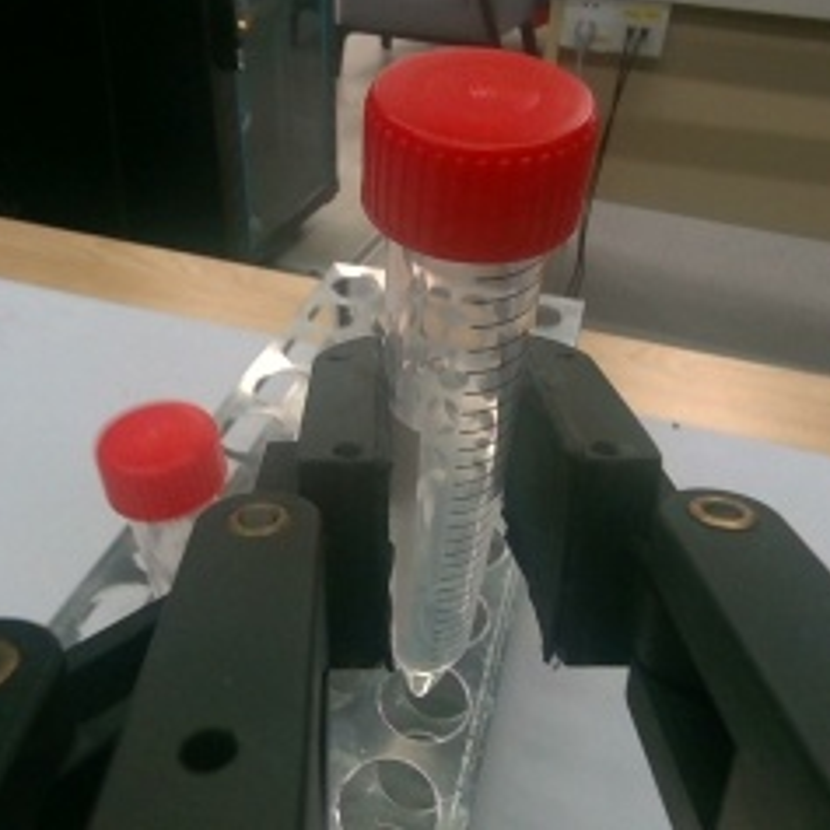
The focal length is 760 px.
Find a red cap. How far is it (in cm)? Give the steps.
Position in the image: (481, 120)
Edges: (367, 151), (591, 160)
Size in the image = sqrt((591 - 367)**2 + (160 - 151)**2) = 224 px
Actual size ~ 1.9 cm
Depth = focal length * actual size / size in the image = 760 * 1.9 / 224 = 6.4 cm
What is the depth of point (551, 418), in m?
0.082
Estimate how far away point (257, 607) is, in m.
0.060
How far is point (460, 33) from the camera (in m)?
3.296
